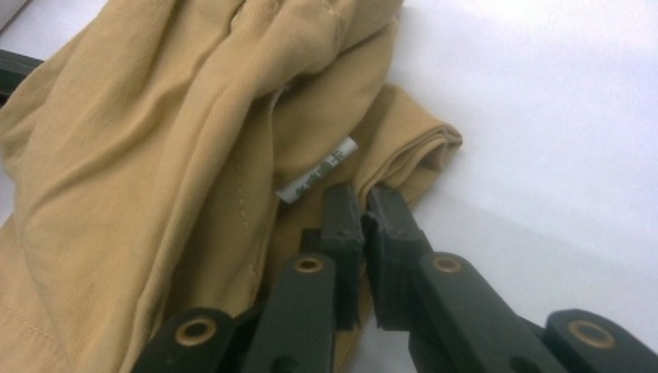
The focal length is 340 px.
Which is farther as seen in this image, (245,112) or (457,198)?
(457,198)

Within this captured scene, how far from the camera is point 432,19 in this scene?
14.6 cm

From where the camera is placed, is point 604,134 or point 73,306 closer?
point 73,306

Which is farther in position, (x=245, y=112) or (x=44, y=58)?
(x=44, y=58)

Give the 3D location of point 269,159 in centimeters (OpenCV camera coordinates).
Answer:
(-1.6, -0.7, 9.2)

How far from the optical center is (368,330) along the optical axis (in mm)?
92

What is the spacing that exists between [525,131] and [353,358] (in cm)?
9.6

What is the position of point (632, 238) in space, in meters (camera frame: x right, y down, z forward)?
(0.090, 0.015, 0.100)

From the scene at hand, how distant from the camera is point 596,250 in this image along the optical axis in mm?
101

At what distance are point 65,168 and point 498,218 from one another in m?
0.135

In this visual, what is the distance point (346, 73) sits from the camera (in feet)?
0.327

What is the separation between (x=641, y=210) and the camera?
102mm

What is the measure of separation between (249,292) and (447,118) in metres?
0.093

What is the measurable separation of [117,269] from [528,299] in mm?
117

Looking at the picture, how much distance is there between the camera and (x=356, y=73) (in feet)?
0.331

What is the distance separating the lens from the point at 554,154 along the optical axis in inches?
4.48

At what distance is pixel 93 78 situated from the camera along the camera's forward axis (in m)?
0.105

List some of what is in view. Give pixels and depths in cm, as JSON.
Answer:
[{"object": "small white label", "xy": [315, 181], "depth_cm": 9.9}, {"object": "cloth", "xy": [140, 179], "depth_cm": 9.7}]
